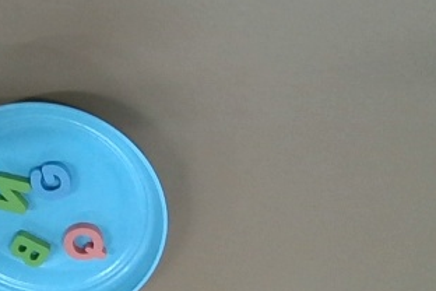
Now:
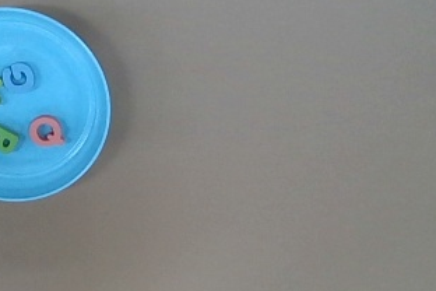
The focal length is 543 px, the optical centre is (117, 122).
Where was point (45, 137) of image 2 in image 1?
[83, 250]
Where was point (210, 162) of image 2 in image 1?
[286, 280]
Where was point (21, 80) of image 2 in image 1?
[54, 184]
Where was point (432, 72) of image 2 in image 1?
out of view
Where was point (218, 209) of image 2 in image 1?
out of view
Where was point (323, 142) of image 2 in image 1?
[431, 260]
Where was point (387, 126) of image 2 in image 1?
out of view
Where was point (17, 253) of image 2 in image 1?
out of view
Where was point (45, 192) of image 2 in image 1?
out of view
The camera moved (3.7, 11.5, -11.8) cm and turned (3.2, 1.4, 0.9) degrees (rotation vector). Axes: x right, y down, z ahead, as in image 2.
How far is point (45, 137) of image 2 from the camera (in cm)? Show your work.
In image 1: (83, 250)
Lens distortion: small
Corrected for the turn = (83, 250) rotated by (-3.2, -1.4, -0.9) degrees = (71, 283)
Shift in y = 283 - 137 = 146 px
Pixels from centre = 283 - 122 = 161 px
Depth = (focal length * move down - pixels from centre * move ahead) / shift = (543 * 11.5 - 161 * (-11.8)) / 146 = (6244.5 - (-1899.8)) / 146 = 8144.3 / 146 = 55.8 cm
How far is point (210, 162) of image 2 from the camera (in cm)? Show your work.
In image 1: (286, 280)
Lens distortion: small
Corrected for the turn = (286, 280) rotated by (-3.2, -1.4, -0.9) degrees = (277, 310)
Shift in y = 310 - 162 = 148 px
Pixels from centre = 310 - 122 = 188 px
Depth = (focal length * move down - pixels from centre * move ahead) / shift = (543 * 11.5 - 188 * (-11.8)) / 148 = (6244.5 - (-2218.4)) / 148 = 8462.9 / 148 = 57.2 cm
